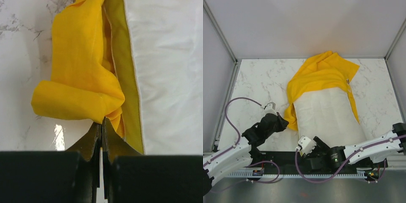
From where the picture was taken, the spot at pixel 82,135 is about 21.7 centimeters away.
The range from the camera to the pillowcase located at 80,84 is 18.1 centimeters.
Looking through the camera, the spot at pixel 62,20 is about 18.0 centimeters away.
